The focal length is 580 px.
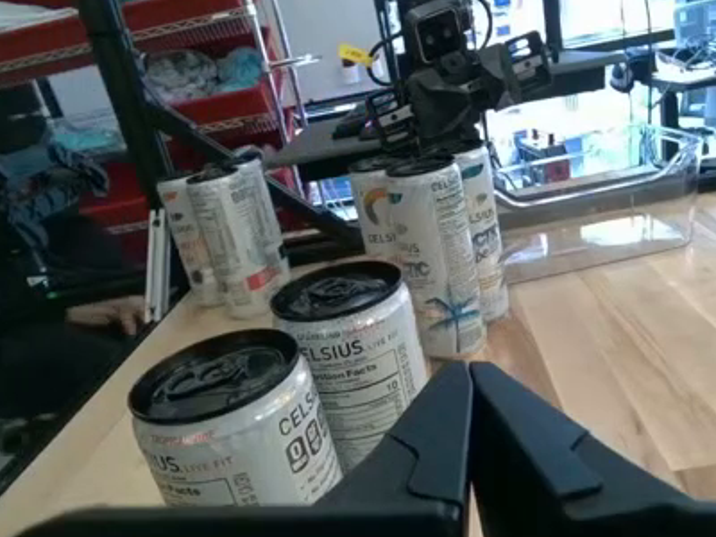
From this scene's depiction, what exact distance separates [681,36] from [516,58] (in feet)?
8.551

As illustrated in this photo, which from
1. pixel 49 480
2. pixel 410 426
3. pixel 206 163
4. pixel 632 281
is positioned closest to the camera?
pixel 410 426

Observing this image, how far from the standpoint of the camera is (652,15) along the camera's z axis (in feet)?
9.015

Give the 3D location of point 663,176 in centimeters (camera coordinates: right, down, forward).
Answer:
(30.7, -9.3, 55.7)

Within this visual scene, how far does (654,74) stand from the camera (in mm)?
2287

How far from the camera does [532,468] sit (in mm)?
64

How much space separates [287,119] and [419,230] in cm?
195.6

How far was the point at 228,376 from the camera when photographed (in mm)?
187

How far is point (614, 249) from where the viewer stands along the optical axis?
1.891ft

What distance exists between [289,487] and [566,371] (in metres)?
0.285

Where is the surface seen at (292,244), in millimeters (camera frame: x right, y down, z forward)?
(-89, -34, 832)

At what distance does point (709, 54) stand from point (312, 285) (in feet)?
9.377

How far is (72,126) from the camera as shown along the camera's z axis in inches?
93.21

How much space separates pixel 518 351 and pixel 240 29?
1946 mm

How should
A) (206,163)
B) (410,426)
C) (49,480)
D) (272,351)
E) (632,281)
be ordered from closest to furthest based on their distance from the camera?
(410,426) → (272,351) → (49,480) → (632,281) → (206,163)

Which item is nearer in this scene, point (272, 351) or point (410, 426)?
point (410, 426)

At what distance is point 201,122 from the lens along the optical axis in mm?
2140

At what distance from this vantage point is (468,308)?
450mm

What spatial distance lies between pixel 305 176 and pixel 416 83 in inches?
36.22

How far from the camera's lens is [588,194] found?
0.563 metres

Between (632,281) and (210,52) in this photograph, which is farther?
(210,52)

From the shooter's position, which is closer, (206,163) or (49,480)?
(49,480)

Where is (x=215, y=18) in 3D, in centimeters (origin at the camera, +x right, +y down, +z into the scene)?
(-47.7, -85.0, 205.1)
